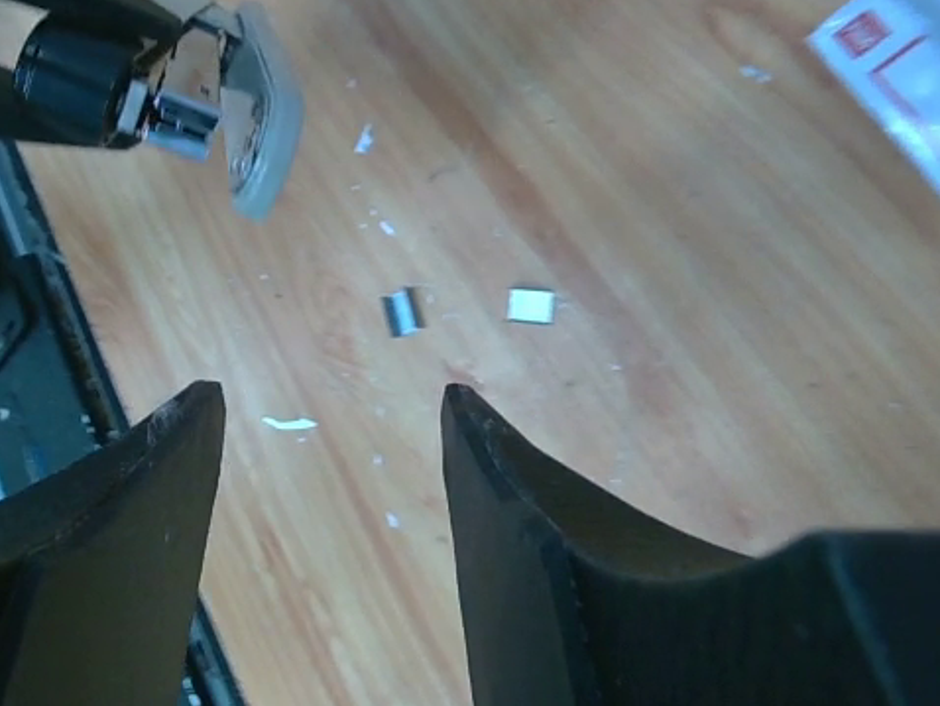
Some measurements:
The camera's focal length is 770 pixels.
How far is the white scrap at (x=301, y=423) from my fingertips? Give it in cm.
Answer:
Distance is 21.9cm.
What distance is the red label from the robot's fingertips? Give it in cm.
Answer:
It measures 18.7cm.
